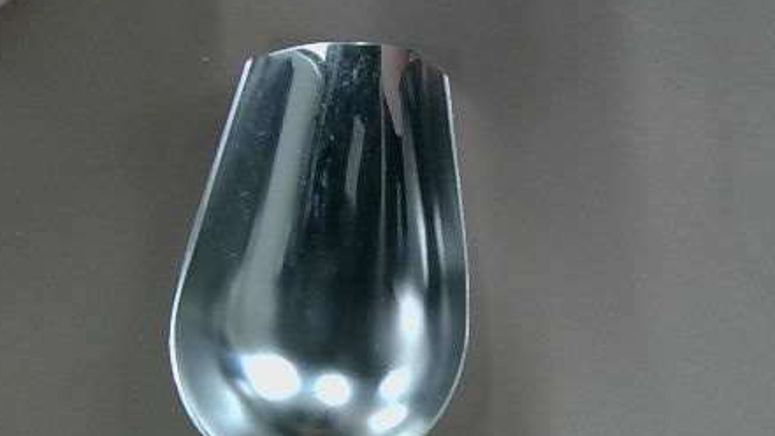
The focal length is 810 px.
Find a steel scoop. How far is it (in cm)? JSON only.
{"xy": [322, 305], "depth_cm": 27.2}
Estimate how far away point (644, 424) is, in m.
0.291
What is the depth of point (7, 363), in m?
0.313
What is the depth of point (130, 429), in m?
0.311
